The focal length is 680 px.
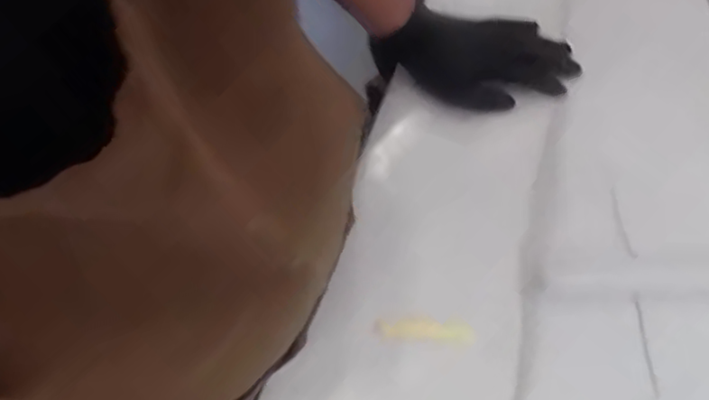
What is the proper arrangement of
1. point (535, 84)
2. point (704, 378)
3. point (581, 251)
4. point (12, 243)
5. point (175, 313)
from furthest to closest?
1. point (535, 84)
2. point (581, 251)
3. point (704, 378)
4. point (175, 313)
5. point (12, 243)

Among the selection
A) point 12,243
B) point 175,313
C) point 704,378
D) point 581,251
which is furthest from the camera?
point 581,251

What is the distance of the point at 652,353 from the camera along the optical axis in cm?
55.7

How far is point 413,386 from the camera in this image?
575mm

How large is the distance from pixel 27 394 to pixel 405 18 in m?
0.519

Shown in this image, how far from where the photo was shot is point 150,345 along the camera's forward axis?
327 millimetres

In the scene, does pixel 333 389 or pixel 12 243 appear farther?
pixel 333 389

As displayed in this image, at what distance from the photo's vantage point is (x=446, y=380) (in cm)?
57.3

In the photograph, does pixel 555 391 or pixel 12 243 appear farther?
pixel 555 391

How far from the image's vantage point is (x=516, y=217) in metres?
0.623

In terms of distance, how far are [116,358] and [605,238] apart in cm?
45.5

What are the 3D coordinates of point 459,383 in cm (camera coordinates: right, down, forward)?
(8.9, 15.5, 57.1)

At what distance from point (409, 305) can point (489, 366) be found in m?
0.085

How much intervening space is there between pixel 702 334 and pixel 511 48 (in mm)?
322

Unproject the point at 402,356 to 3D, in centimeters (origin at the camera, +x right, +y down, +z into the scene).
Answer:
(4.2, 13.4, 58.2)

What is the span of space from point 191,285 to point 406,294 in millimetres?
301

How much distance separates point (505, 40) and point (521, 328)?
0.295 m

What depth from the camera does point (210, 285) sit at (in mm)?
334

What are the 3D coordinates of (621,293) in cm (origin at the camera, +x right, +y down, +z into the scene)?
(23.1, 8.0, 58.7)

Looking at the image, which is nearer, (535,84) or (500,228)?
(500,228)

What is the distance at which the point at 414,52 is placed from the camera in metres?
0.697

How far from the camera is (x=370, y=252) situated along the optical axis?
23.48 inches

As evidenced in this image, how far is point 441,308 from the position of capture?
1.930ft
